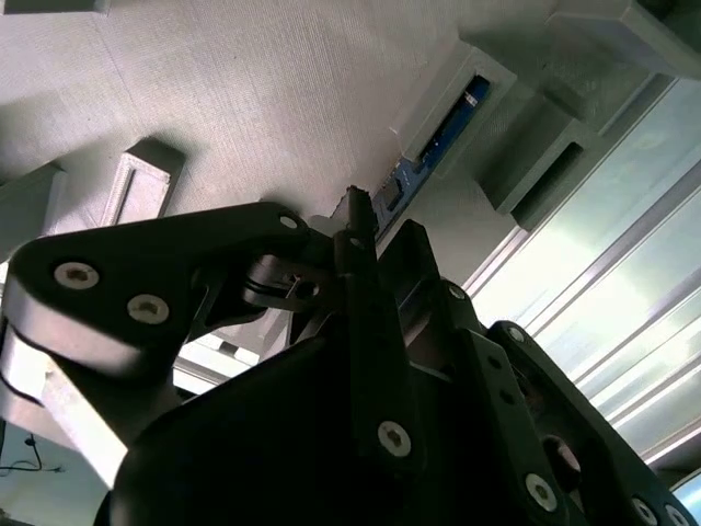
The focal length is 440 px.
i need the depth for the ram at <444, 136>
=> 12.7 cm.
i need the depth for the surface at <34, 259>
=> 7.1 cm.
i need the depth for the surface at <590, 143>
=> 12.6 cm.
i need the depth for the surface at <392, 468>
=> 6.2 cm.
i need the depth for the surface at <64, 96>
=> 14.8 cm.
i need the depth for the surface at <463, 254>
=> 17.6 cm.
